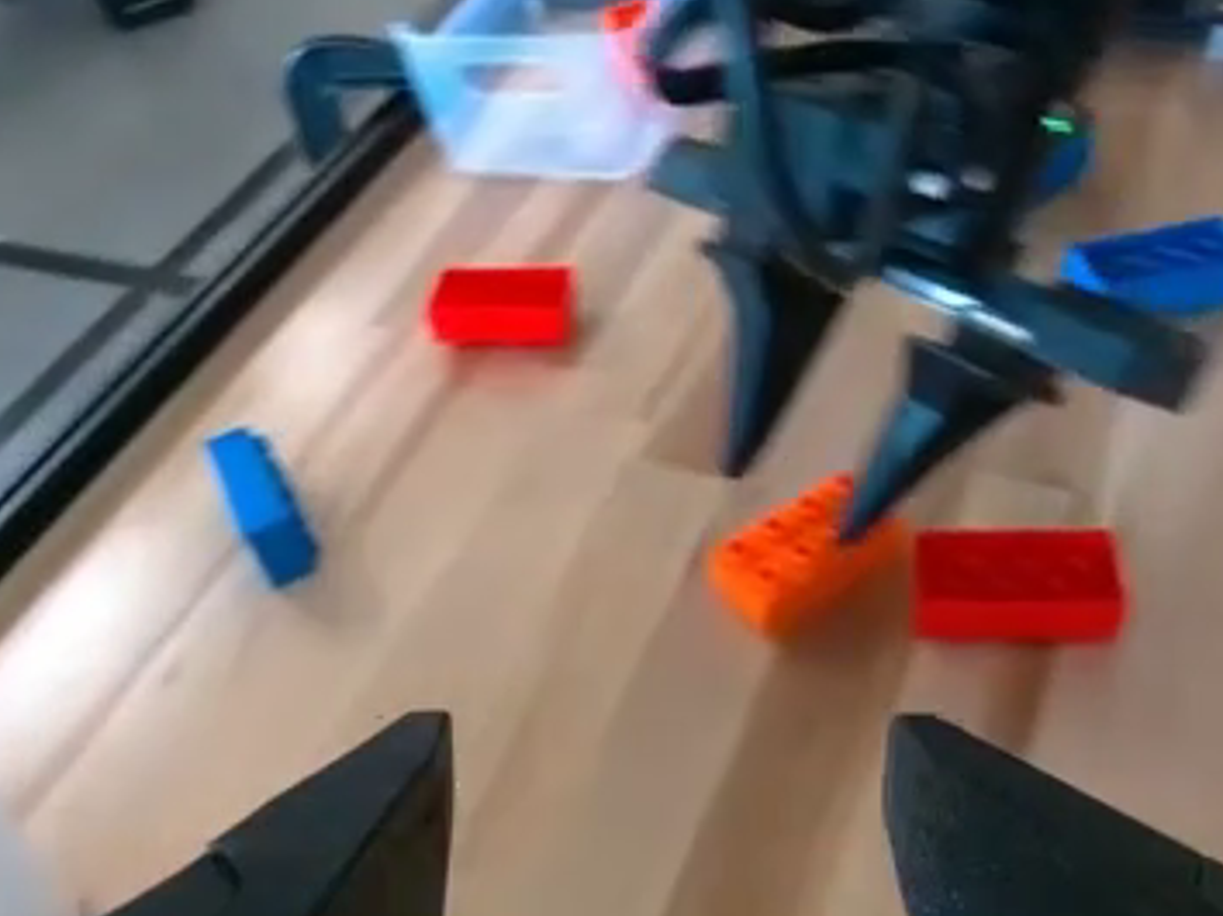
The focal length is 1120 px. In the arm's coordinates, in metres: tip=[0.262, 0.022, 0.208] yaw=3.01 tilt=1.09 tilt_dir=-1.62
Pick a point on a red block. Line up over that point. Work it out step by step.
Red block: pixel (1017, 585)
Going straight down, the gripper lands: below the picture
Gap right in the picture ≈ 0.099 m
Gap up in the picture ≈ 0.182 m
Picture right, in the arm's axes = (cos(yaw), sin(yaw)) = (cos(3.01), sin(3.01)) = (-0.991, 0.131)
Picture up, in the arm's axes = (-sin(yaw), cos(yaw)) = (-0.131, -0.991)
Move = gap right × picture right + gap up × picture up = 0.099 × (-0.991, 0.131) + 0.182 × (-0.131, -0.991) = (-0.122, -0.167) m
Goal = tip + move = (0.262, 0.022) + (-0.122, -0.167) = (0.140, -0.145) m
Length of the move = √((-0.122)² + (-0.167)²) = 0.207 m
Lined up already (within 0.02 m)? 0.207 ≥ 0.02, so no
